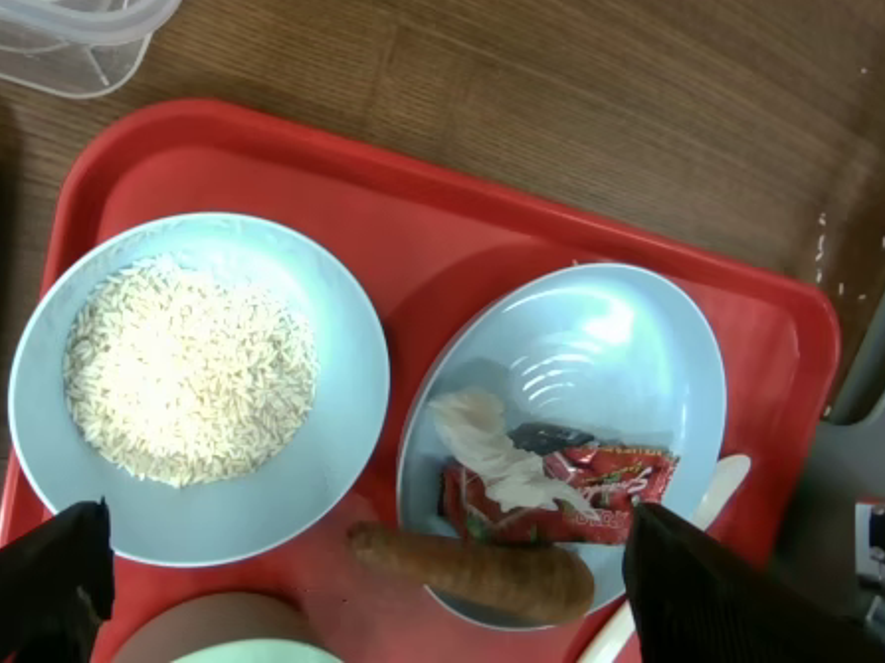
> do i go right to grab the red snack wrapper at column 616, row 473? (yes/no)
yes
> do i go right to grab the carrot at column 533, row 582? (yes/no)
yes
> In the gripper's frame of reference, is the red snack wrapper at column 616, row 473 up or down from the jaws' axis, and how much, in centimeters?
You'd move 14.4 cm down.
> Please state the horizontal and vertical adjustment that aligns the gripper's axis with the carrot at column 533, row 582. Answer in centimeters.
Go 7.2 cm right and 16.1 cm down.
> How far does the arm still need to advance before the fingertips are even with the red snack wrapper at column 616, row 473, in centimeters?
18.2 cm or so.
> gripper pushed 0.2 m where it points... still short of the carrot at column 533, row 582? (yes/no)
no
